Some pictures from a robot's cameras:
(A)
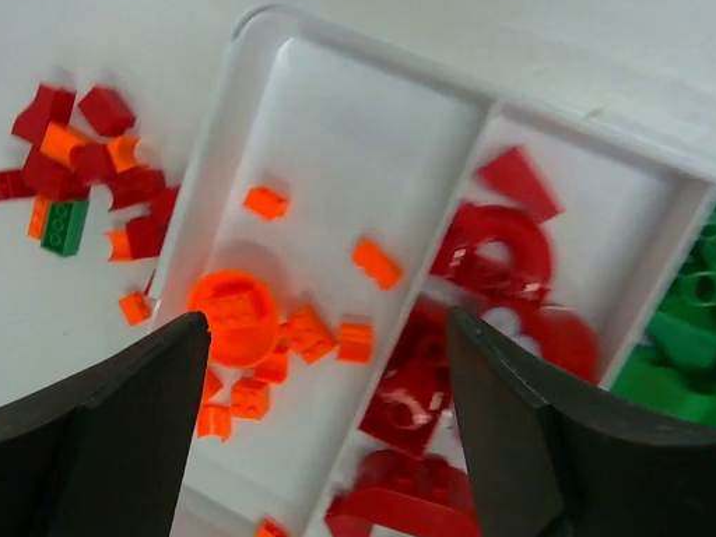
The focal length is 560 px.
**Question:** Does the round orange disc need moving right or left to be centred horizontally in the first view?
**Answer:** right

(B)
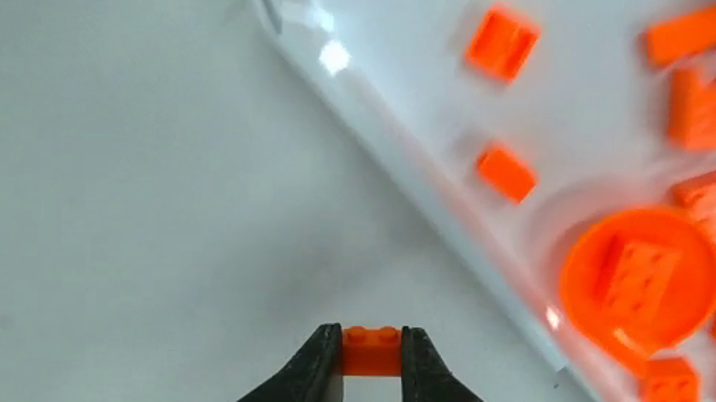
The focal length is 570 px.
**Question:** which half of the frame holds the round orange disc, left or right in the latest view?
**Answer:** right

